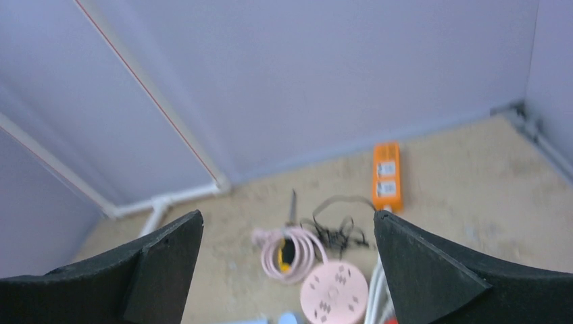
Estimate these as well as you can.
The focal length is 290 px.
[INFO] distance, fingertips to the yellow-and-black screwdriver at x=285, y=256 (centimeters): 37.5
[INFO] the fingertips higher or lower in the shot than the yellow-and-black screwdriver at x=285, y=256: higher
